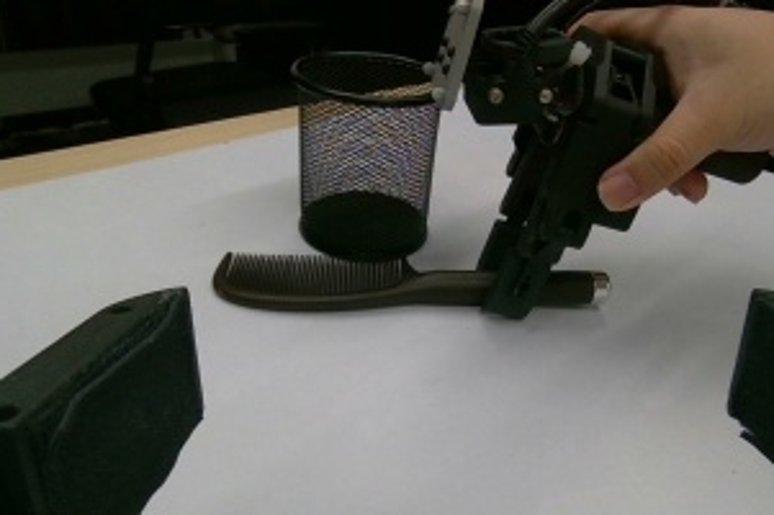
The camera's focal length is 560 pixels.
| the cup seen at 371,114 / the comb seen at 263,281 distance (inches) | 4.2 |
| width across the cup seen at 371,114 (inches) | 3.0 |
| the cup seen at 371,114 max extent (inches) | 5.0 |
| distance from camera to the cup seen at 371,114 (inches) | 11.1 |
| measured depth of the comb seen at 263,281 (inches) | 12.0 |
